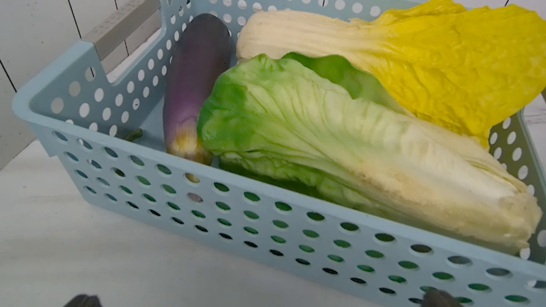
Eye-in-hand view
- How far would my fingertips travel in a straight line to get to the light blue perforated basket seen at <275, 228>?
- 0.064 m.
- My fingers vs the aubergine seen at <196, 73>: how far apart, left to right?
- 0.034 m to the left.
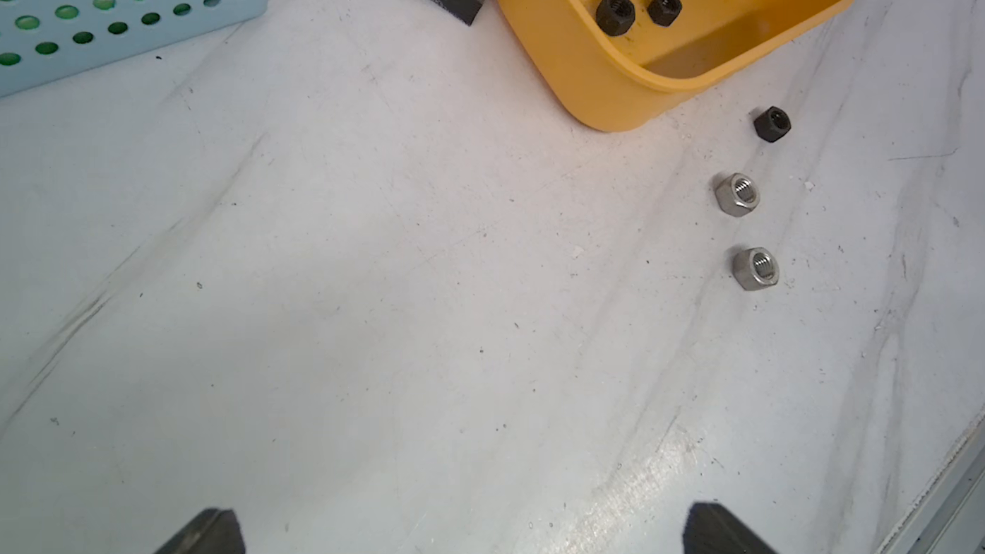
- How far would my fingertips travel in a straight line to get to the shallow yellow-orange plastic storage box seen at <575, 71>?
- 0.243 m.
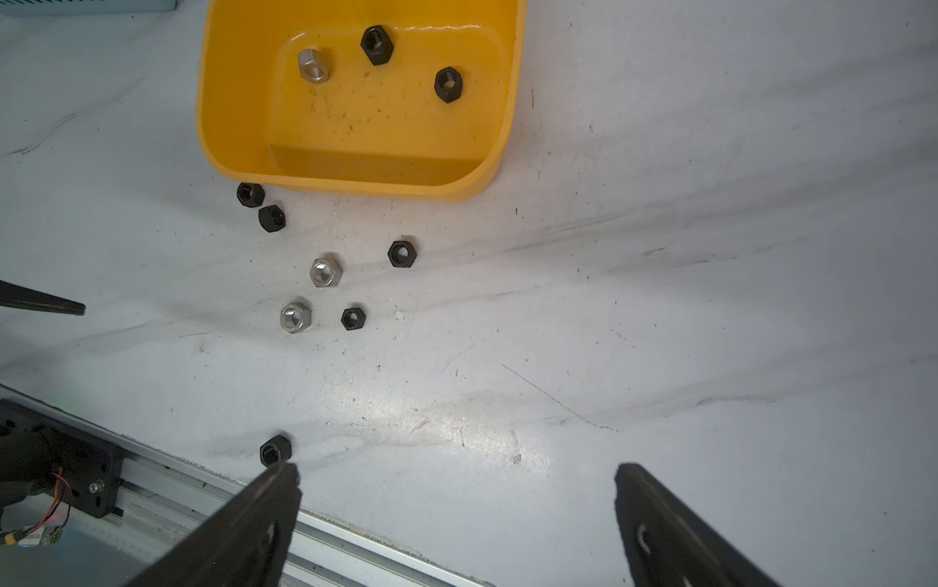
- How far would my fingertips travel in a straight line to get to the silver-grey nut seen at <313, 64>?
- 0.328 m.
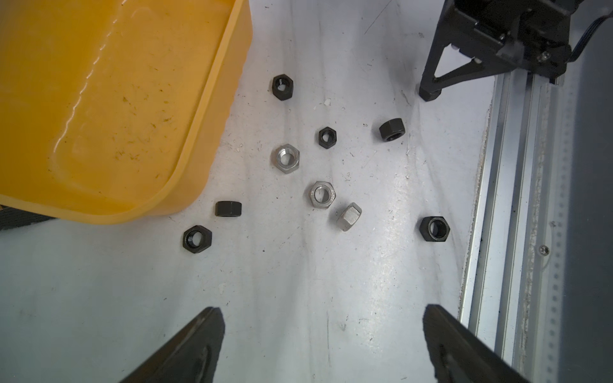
- How far would my fingertips travel in a straight line to get to the on-edge black nut?
- 0.175 m.
